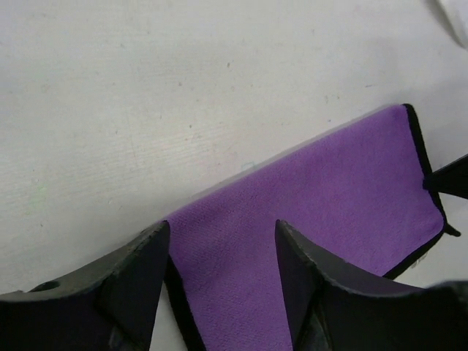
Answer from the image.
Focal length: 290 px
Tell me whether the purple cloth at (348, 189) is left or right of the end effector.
right
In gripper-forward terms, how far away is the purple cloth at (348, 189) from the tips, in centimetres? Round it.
8 centimetres
